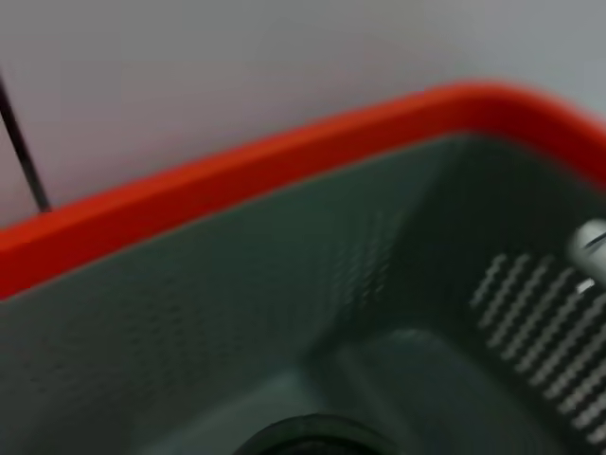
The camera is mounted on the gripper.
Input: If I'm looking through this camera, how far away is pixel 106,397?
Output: 0.267 meters.
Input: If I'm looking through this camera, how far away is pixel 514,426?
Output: 0.337 meters.
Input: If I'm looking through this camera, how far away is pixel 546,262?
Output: 0.285 meters.
